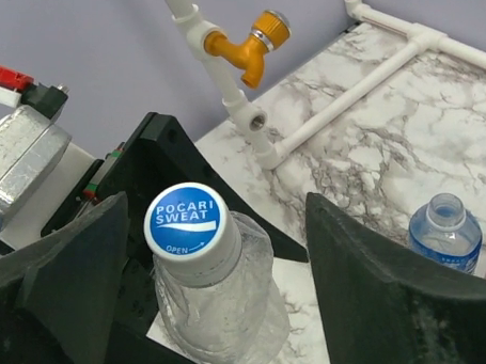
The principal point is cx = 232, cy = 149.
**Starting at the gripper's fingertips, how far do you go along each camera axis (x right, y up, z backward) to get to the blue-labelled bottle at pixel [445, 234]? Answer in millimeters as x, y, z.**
(194, -55, -216)

